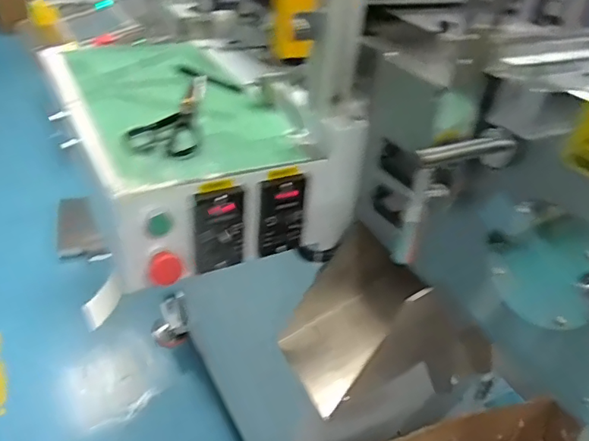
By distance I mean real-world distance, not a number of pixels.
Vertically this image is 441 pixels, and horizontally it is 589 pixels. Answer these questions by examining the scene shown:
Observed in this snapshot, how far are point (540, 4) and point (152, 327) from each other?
4.771 feet

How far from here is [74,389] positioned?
4.791ft

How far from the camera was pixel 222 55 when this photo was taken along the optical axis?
36.46 inches

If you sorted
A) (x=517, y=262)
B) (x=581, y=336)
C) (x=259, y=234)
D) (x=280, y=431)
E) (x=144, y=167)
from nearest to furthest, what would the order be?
1. (x=581, y=336)
2. (x=517, y=262)
3. (x=144, y=167)
4. (x=259, y=234)
5. (x=280, y=431)

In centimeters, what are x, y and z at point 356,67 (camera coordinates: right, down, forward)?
(7.5, -18.5, 61.2)

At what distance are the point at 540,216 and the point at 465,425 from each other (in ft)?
2.358

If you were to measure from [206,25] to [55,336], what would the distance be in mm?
1130

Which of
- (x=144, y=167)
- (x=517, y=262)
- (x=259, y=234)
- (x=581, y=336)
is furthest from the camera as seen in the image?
(x=259, y=234)

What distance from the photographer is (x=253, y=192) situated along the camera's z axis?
1.901 feet

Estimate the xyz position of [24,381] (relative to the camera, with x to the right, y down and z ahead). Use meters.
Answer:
(-0.769, 0.460, 1.481)

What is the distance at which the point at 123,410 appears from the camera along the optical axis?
1.455 meters

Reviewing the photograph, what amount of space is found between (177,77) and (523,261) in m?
0.565

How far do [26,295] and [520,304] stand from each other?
165.5 cm

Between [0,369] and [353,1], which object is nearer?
[353,1]

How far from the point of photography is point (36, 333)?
62.79 inches

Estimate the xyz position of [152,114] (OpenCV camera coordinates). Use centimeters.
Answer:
(-17.9, -13.4, 64.8)

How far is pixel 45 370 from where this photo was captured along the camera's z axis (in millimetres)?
1517

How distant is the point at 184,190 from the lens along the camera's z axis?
545 mm

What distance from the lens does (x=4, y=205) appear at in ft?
7.013

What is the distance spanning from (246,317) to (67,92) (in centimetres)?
74.8

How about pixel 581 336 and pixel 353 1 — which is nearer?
pixel 581 336

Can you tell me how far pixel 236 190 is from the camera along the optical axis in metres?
0.559

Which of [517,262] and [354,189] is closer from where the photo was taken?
[517,262]
